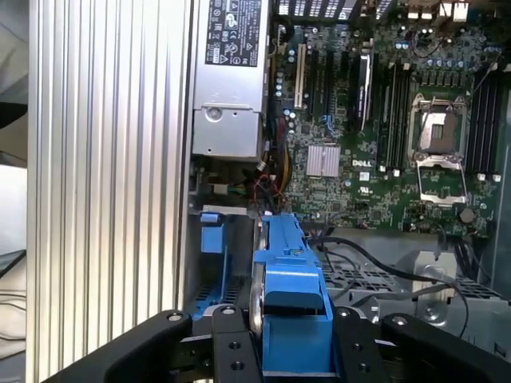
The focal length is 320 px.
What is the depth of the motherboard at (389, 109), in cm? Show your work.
Real size ≈ 28.9 cm
Edges: (381, 228), (395, 22)
Size in the image = sqrt((395 - 381)^2 + (228 - 22)^2) = 206 px
Distance = focal length * real size / size in the image = 320 * 28.9 / 206 = 44.9 cm
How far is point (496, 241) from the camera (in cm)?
44.5
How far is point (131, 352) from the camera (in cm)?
8.7
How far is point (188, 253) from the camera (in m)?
0.33
